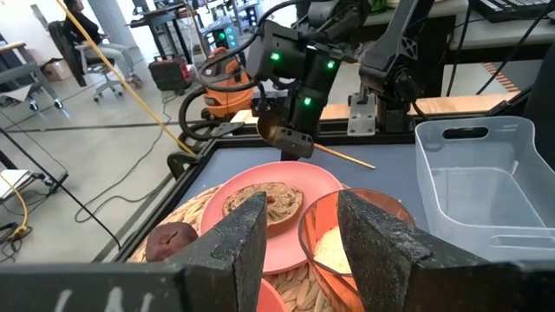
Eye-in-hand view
The estimated depth of the spot at pixel x=28, y=196 from the camera is 2.336 m.
Ranking the spot at pixel x=336, y=126 and the spot at pixel x=423, y=224 by depth, the farther comes out as the spot at pixel x=336, y=126.
The camera is separated from the spot at pixel x=533, y=186 by 0.344 m.
The spot at pixel x=453, y=99 appears at a camera distance of 0.580 m.
